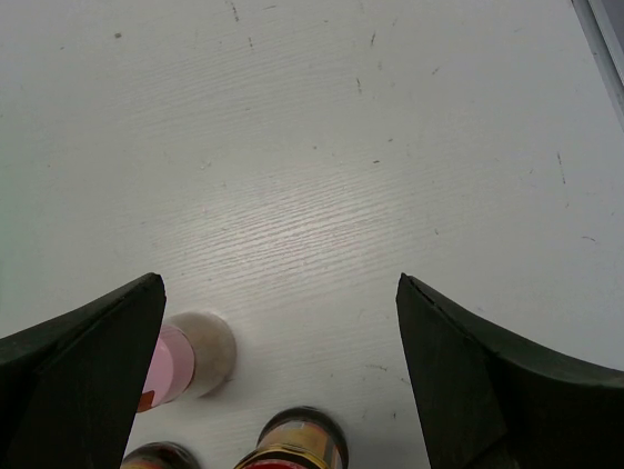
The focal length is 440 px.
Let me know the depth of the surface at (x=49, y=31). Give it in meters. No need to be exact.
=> about 0.40 meters
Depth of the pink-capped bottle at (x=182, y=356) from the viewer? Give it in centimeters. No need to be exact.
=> about 25 centimeters
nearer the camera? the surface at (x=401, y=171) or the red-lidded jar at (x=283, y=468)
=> the red-lidded jar at (x=283, y=468)
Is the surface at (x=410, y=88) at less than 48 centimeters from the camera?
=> yep
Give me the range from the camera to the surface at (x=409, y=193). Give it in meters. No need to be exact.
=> about 0.35 meters
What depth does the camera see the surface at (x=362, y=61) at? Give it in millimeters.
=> about 372 millimeters
